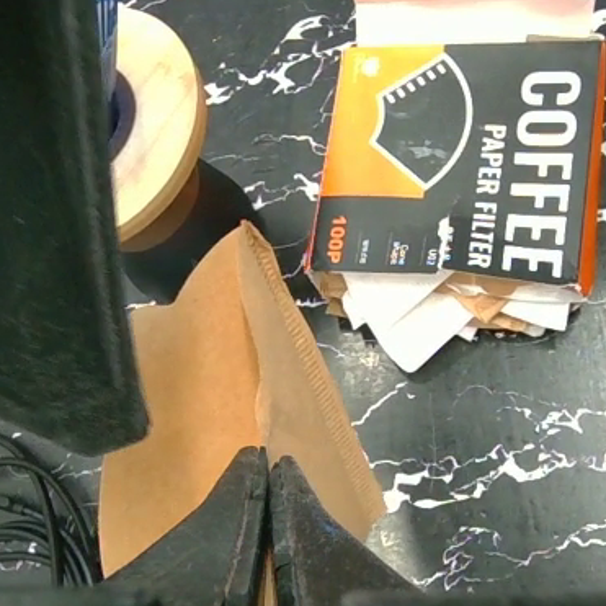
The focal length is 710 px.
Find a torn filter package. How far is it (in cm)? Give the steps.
Position in the image: (451, 252)
Edge pixels: (325, 167), (599, 182)
Size in pixels = sqrt((599 - 325)^2 + (182 - 167)^2) = 274 px
Physical size ≈ 13.6 cm
Distance from the camera = focal length * physical size / size in pixels = 710 * 13.6 / 274 = 35.2 cm
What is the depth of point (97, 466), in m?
0.443
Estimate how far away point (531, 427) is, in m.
0.371
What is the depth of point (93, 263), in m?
0.102
